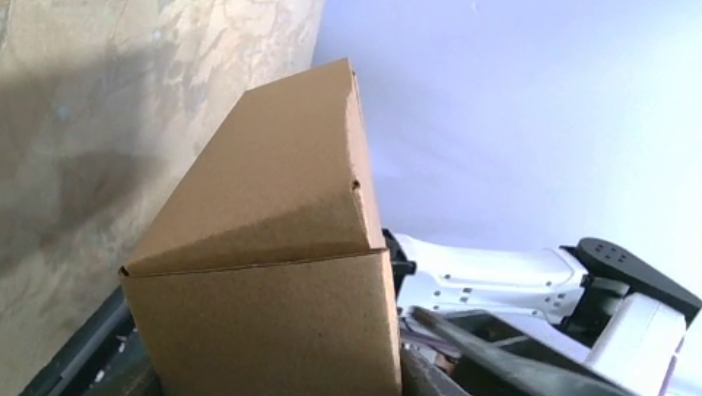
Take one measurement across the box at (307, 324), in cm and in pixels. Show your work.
Real size ≈ 5.0 cm
Edges: (150, 354), (394, 309)
Apparent size = √((394 - 150)² + (354 - 309)²) = 248 px
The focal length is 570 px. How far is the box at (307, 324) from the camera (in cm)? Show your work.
Distance from the camera = focal length × real size / apparent size = 570 × 5.0 / 248 = 11.5 cm
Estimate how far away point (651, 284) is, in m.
0.524
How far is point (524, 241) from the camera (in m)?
0.807
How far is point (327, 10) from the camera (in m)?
0.694
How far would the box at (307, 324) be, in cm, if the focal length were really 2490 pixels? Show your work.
Distance from the camera = focal length × real size / apparent size = 2490 × 5.0 / 248 = 50.2 cm
